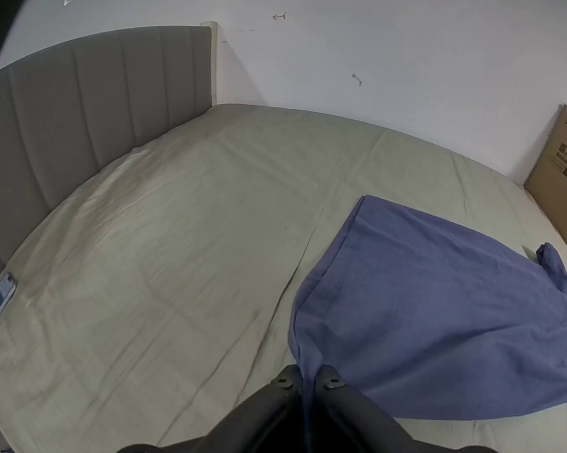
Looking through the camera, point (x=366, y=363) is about 183 mm away.
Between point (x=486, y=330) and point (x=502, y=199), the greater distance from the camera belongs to point (x=502, y=199).
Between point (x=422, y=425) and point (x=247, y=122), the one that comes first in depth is point (x=422, y=425).
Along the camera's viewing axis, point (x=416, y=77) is 722 mm out.
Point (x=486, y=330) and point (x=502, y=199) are 596 mm apart.
